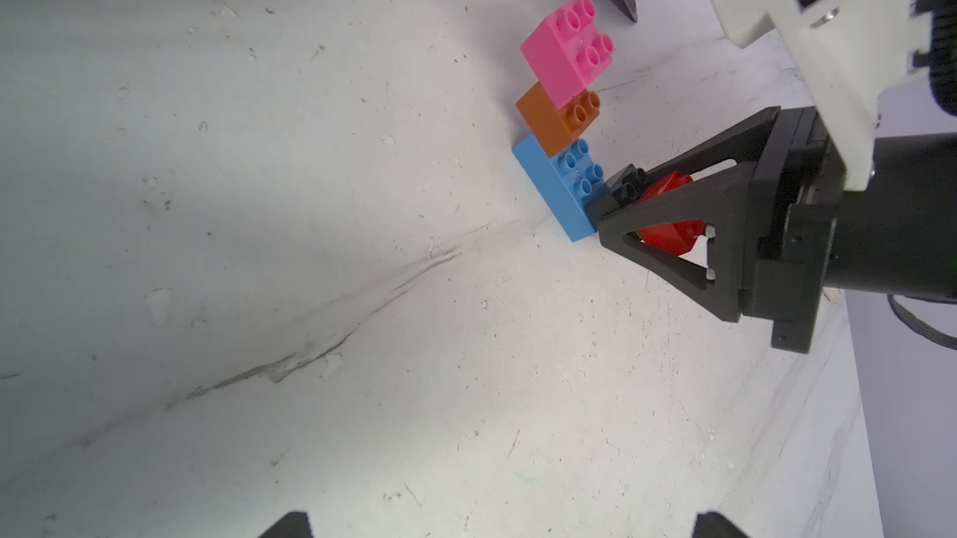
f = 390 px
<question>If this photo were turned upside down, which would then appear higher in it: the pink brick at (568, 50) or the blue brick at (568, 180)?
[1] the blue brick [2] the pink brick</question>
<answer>[1] the blue brick</answer>
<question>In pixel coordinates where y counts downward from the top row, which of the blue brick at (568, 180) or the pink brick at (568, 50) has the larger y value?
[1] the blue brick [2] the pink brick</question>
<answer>[1] the blue brick</answer>
